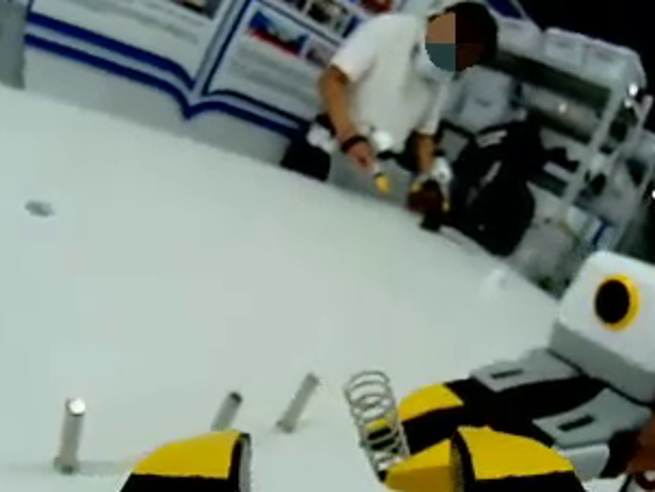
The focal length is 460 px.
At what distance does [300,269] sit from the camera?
2.347 feet

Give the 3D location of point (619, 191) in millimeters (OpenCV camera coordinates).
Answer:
(2238, -388, 3017)

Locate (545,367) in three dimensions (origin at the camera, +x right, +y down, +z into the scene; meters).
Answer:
(0.114, 0.066, 0.219)

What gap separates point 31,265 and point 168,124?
203.4 cm

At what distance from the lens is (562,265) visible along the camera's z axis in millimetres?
2900

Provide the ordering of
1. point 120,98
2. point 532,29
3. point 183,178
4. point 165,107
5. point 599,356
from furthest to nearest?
point 532,29 → point 165,107 → point 120,98 → point 183,178 → point 599,356

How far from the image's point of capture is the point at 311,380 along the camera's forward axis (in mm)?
351

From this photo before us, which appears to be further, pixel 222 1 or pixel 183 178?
pixel 222 1

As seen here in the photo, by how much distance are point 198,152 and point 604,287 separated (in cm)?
102.6

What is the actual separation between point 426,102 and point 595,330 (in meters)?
1.57

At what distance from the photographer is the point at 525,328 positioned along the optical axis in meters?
1.00

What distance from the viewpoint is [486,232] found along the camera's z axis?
2484 mm

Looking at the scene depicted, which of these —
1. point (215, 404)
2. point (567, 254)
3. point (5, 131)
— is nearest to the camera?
point (215, 404)

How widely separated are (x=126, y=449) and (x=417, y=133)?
5.530 ft

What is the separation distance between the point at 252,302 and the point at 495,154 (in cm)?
220.3

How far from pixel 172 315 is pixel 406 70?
4.435 ft

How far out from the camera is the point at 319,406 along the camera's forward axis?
416 millimetres

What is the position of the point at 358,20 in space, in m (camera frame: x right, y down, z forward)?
(0.181, -1.345, 2.518)

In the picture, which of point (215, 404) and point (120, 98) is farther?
point (120, 98)

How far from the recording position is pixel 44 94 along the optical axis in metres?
1.76

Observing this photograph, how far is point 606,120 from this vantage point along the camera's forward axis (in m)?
1.94

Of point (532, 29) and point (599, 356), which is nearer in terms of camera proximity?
point (599, 356)

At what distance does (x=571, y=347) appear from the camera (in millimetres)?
217
